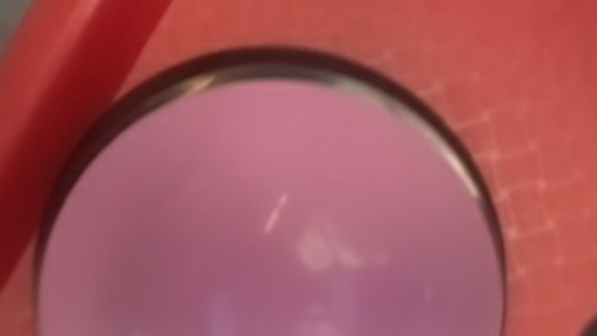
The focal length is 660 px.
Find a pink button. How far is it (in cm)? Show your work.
Location: (269, 333)
Opposite edges: (37, 292), (503, 292)
Apparent span = 503 - 37 = 466 px
Physical span ~ 6.9 cm
Depth = focal length * physical span / apparent span = 660 * 6.9 / 466 = 9.8 cm
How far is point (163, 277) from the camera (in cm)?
9.6
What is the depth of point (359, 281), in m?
0.10
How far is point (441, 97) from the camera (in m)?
0.13
